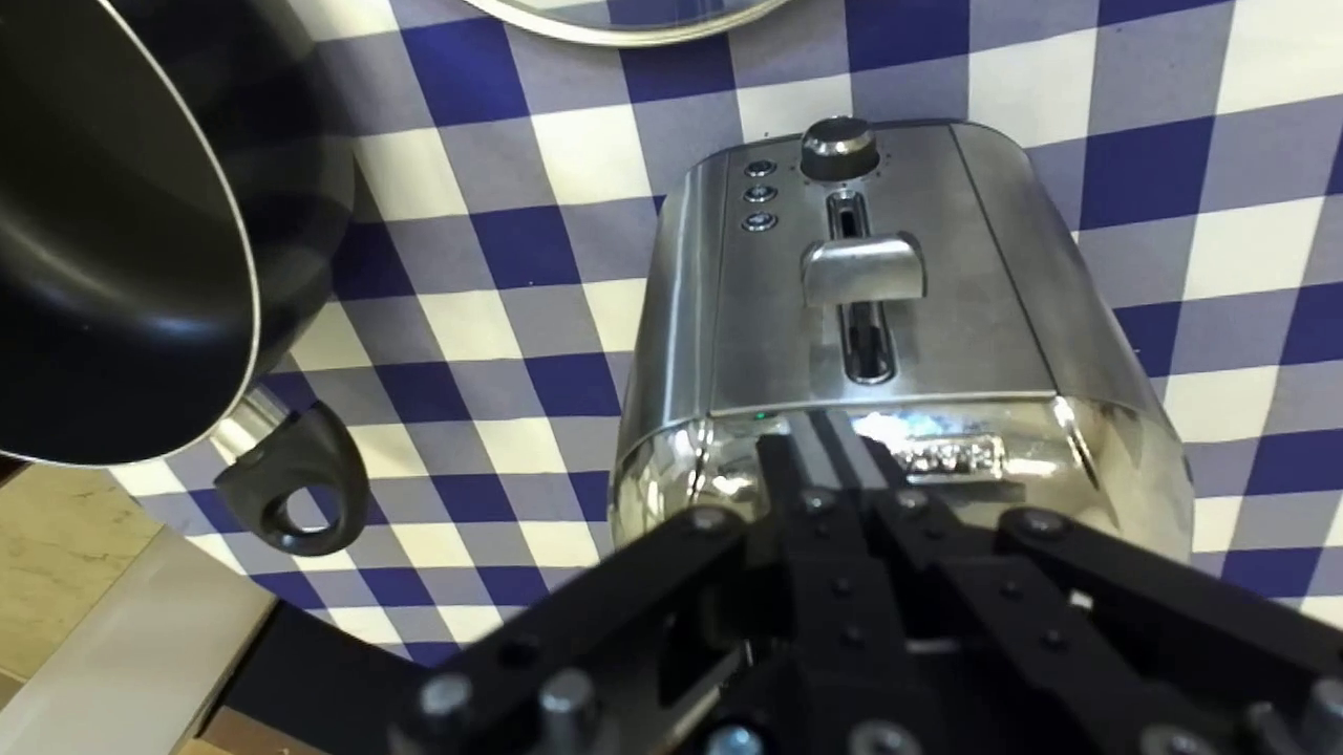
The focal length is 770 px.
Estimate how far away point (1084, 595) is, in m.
0.113
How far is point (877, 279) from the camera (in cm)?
19.7
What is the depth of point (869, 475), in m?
0.142
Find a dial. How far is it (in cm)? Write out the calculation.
Location: (840, 155)
Opposite edges: (802, 149), (876, 149)
Apparent size = 876 - 802 = 74 px
Real size ~ 2.4 cm
Distance from the camera = focal length * real size / apparent size = 770 * 2.4 / 74 = 25.0 cm
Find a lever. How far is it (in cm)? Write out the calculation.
Location: (862, 270)
Opposite edges: (803, 275), (922, 266)
Apparent size = sqrt((922 - 803)**2 + (275 - 266)**2) = 119 px
Real size ~ 3.0 cm
Distance from the camera = focal length * real size / apparent size = 770 * 3.0 / 119 = 19.4 cm
